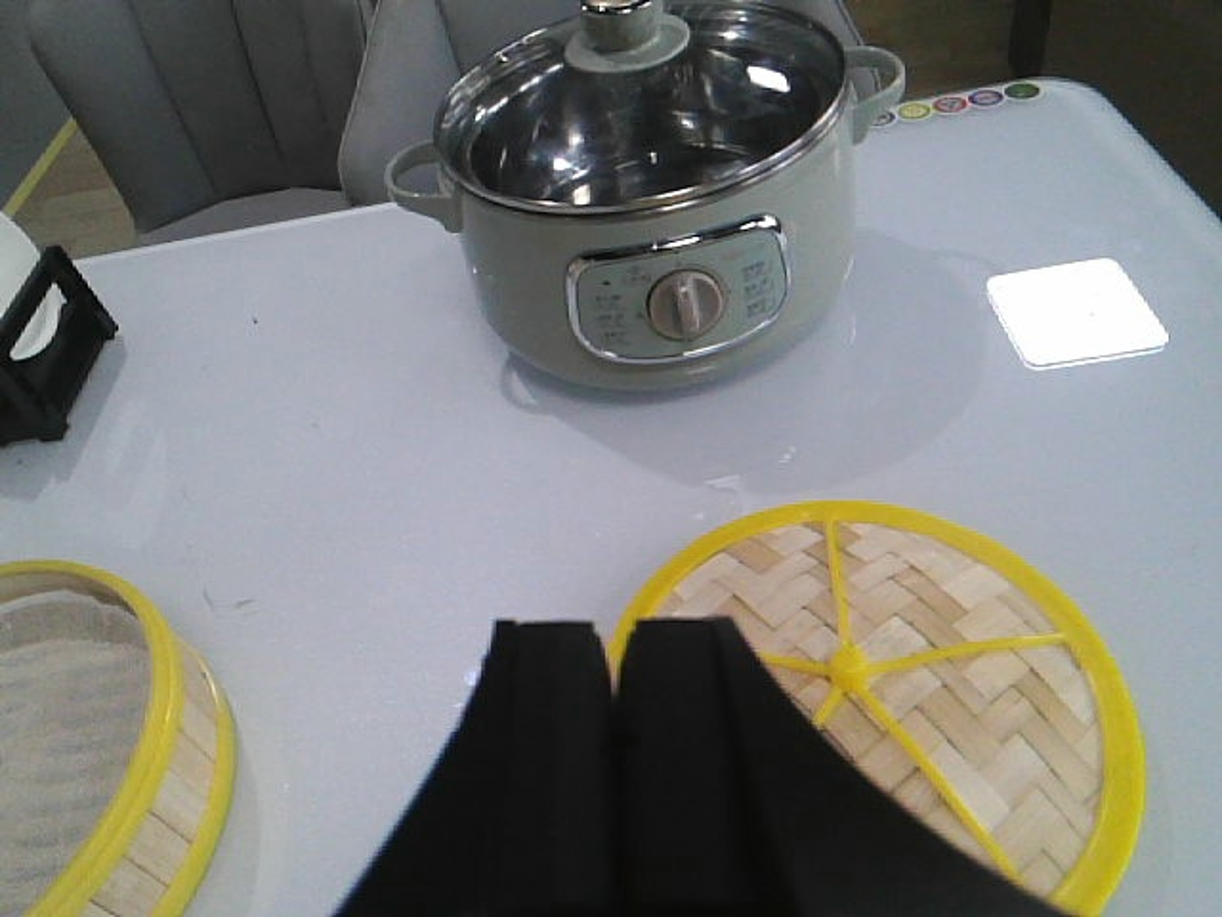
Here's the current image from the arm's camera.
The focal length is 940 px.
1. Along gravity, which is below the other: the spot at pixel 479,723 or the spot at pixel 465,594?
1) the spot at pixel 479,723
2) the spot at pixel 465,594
2
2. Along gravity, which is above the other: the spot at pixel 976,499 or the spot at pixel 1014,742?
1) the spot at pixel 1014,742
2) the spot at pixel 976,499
1
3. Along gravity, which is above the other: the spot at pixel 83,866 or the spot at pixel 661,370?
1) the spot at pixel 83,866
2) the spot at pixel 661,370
1
